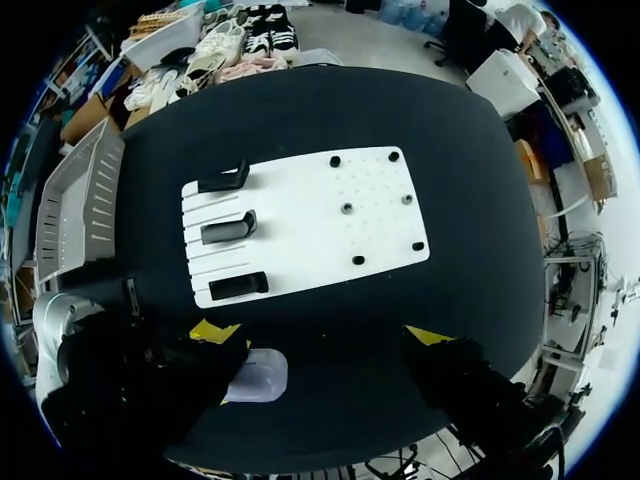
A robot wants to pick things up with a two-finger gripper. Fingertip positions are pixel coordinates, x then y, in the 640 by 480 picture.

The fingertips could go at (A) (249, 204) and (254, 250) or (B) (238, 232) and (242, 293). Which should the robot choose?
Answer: A

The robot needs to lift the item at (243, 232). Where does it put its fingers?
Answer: [[230, 213], [237, 251]]

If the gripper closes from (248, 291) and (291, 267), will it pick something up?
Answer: No

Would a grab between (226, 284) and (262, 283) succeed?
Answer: No

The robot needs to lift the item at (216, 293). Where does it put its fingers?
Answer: [[238, 265], [247, 303]]

